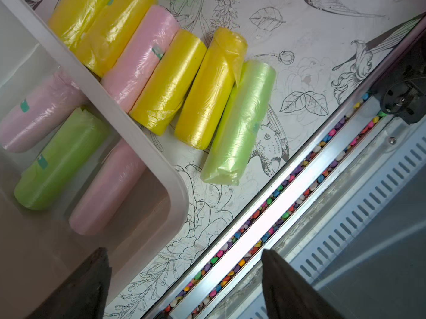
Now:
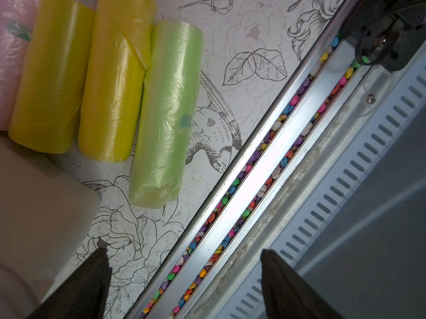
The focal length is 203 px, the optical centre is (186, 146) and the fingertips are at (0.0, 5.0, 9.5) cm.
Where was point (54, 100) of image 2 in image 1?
[166, 97]
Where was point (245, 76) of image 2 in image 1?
[297, 108]
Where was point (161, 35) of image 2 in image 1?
[249, 68]
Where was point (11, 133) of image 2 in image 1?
[131, 114]
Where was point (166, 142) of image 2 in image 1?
[241, 139]
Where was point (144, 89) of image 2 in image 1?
[229, 101]
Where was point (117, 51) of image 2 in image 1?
[218, 73]
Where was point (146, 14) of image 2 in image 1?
[243, 55]
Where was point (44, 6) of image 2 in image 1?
[177, 40]
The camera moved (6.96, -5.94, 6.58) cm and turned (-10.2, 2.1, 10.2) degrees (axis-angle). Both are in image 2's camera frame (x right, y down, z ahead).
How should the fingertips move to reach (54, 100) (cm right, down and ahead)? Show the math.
Same point in image 1: (166, 97)
Lens distortion: small
Without the rotation = (166, 97) rotated by (10.2, -2.1, -10.2) degrees = (145, 62)
Disparity in x = 145 - 54 = 91 px
Pixels from centre = 145 - 186 = -41 px
Depth = (focal length × move right - pixels from centre × move ahead) / disparity = (203 × 6.96 - (-41) × 6.58) / 91 = (1412.88 - (-269.78)) / 91 = 1682.66 / 91 = 18.5 cm
Right of the camera ≈ -12.1 cm
Down from the camera ≈ -4.0 cm
From the fingertips = (right, down, depth) - fingertips = (-12.1, -4.0, 18.5) - (0.0, 5.0, 9.5) = (-12.1, -9.0, 9.0) cm
If I closed now, would that point be between the fingertips? no
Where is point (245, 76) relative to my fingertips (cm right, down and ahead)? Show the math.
Same point in image 1: (297, 108)
Lens distortion: small
Without the rotation = (297, 108) rotated by (10.2, -2.1, -10.2) degrees = (282, 50)
Disparity in x = 282 - 245 = 37 px
Pixels from centre = 282 - 186 = 96 px
Depth = (focal length × move right - pixels from centre × move ahead) / disparity = (203 × 6.96 - 96 × 6.58) / 37 = (1412.88 - 631.68) / 37 = 781.2 / 37 = 21.1 cm
Right of the camera ≈ 6.1 cm
Down from the camera ≈ -6.9 cm
From the fingertips = (right, down, depth) - fingertips = (6.1, -6.9, 21.1) - (0.0, 5.0, 9.5) = (6.1, -11.9, 11.6) cm
If I closed now, would that point be between the fingertips? no
